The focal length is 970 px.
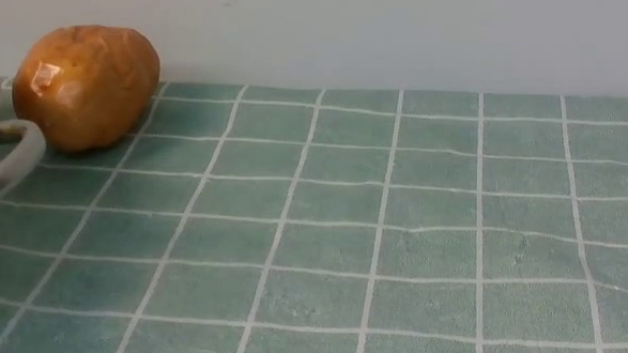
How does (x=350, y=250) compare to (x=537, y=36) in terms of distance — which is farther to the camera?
(x=537, y=36)

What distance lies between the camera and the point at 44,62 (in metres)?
0.509

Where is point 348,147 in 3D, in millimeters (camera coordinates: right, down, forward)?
(19, -16, 538)

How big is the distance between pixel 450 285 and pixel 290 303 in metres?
0.072

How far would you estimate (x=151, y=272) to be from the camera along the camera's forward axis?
0.447 meters

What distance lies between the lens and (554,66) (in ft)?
1.876

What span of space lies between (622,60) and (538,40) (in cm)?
5.1

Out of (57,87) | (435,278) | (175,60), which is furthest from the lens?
(175,60)

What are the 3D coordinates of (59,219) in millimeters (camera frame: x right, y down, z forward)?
(-126, 22, 487)

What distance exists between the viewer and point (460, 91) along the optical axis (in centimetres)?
59.0

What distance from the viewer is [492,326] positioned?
1.317 ft

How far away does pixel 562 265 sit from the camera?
0.436 m

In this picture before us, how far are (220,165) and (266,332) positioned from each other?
0.144m

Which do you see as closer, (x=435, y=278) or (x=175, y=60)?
(x=435, y=278)

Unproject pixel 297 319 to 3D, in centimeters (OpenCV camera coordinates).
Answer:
(-0.7, 6.1, 41.3)

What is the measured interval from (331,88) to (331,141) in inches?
2.73

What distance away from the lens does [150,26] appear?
23.59 inches

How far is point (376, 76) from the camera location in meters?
0.594

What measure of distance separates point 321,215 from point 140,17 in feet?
0.644

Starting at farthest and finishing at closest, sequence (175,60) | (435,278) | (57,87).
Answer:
1. (175,60)
2. (57,87)
3. (435,278)

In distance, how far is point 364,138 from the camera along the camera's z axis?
54.5 centimetres

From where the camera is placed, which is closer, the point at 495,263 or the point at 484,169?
the point at 495,263

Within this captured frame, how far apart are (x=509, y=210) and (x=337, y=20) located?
0.170 meters
